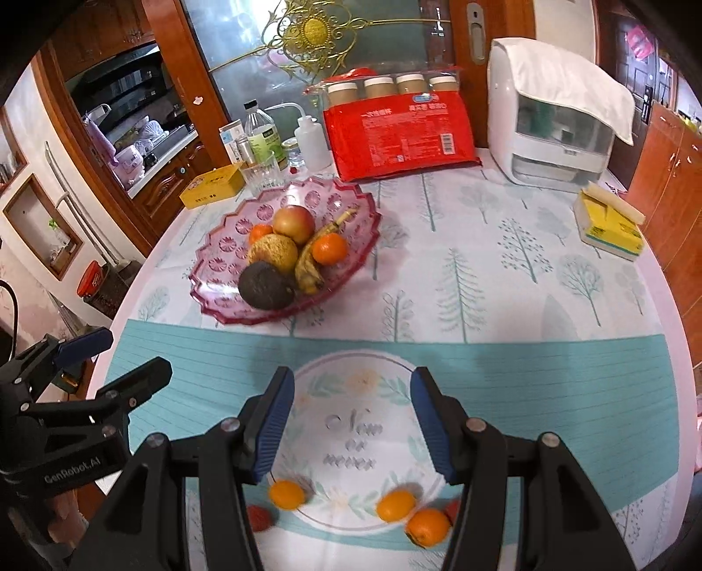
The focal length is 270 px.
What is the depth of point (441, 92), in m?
0.366
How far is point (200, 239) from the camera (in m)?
0.503
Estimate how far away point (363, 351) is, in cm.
30.1
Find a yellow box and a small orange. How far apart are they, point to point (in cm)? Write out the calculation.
Yellow box: at (223, 183), depth ≈ 54.5 cm
Small orange: at (330, 248), depth ≈ 32.5 cm
Difference in the image plane ≈ 35.7 cm
Depth difference = 54.5 − 32.5 = 22.0 cm
Total distance = √(difference in the image plane² + depth difference²) = √(35.7² + 22.0²) = 41.9 cm
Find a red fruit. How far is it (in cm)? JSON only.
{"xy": [259, 516], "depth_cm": 19.3}
